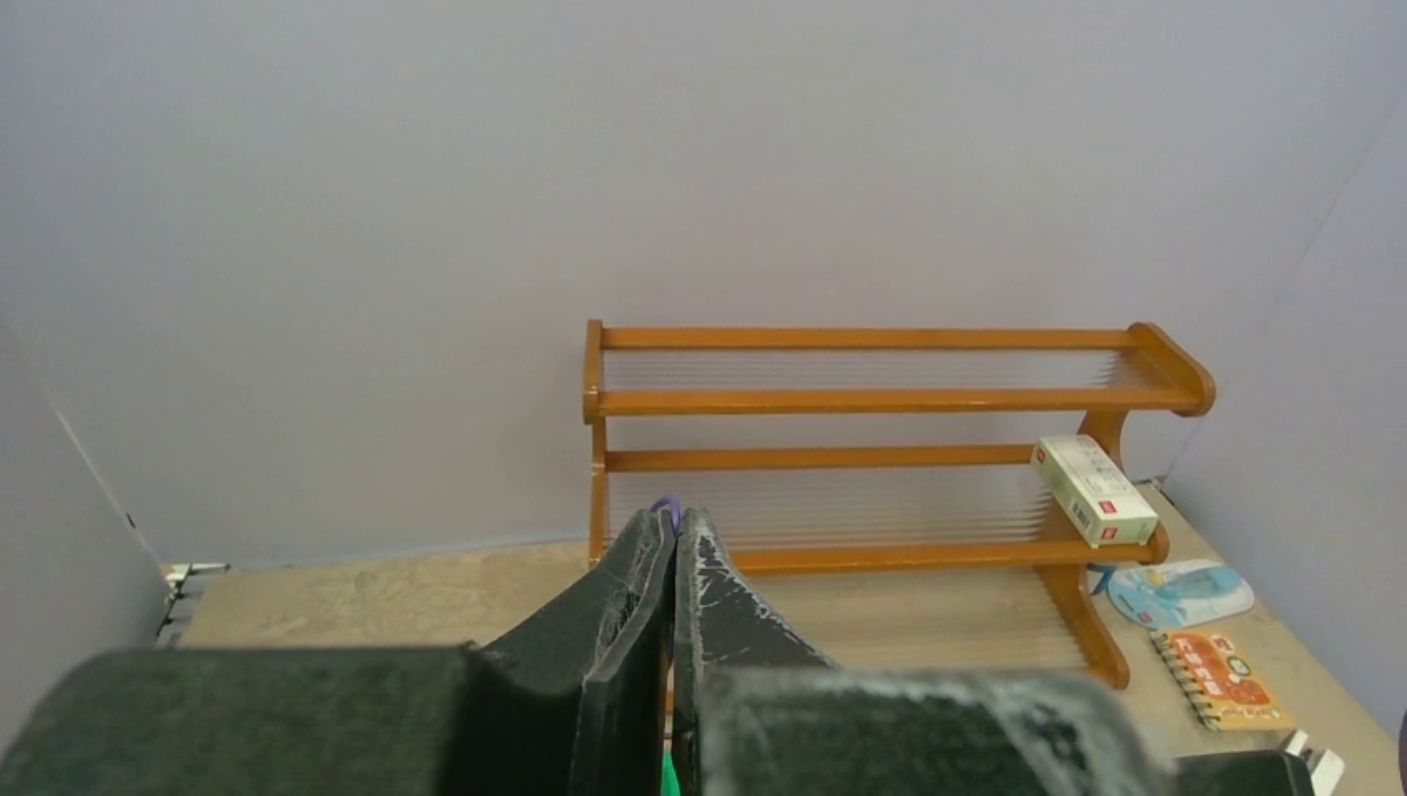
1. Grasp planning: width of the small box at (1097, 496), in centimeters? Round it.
Around 7 cm, I'd say.
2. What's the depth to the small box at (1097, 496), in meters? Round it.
Its depth is about 0.61 m.
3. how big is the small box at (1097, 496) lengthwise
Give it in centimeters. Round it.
I'd guess 12 cm.
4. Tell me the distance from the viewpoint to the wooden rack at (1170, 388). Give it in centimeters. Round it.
Its depth is about 57 cm.
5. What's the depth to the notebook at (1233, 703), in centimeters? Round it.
It's 66 cm away.
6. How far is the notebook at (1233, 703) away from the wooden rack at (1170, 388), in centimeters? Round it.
Roughly 33 cm in a straight line.
